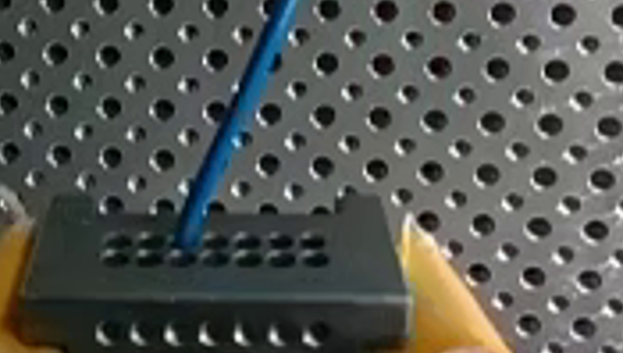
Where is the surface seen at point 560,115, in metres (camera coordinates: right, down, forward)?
(0.089, -0.022, 0.395)

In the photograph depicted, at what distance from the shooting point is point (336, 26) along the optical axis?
0.38 metres

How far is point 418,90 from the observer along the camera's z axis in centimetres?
39.4

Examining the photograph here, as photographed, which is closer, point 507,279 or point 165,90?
point 165,90

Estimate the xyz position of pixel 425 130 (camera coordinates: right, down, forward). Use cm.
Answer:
(4.1, -1.7, 39.8)

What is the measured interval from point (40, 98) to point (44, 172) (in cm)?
3.0

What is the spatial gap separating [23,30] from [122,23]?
0.125ft

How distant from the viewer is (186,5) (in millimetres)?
381

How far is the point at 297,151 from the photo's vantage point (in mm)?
401

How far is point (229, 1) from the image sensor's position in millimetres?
381

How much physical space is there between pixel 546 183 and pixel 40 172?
0.626 feet

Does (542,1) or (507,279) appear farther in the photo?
(507,279)

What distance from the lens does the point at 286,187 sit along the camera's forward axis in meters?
0.41

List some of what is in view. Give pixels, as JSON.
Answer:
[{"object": "black connector", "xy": [218, 262]}]

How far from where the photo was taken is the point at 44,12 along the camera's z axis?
0.38 meters

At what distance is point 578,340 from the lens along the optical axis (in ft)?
1.41
